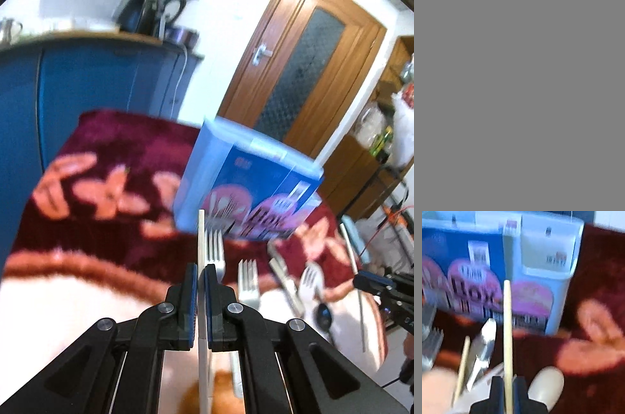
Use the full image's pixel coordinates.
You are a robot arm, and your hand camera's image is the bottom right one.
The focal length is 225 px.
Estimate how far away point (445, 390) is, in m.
0.206
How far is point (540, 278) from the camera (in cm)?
20.0
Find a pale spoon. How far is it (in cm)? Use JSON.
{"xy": [546, 387], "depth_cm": 19.8}
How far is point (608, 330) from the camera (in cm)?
26.1
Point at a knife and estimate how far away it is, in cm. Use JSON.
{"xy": [483, 350], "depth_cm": 22.7}
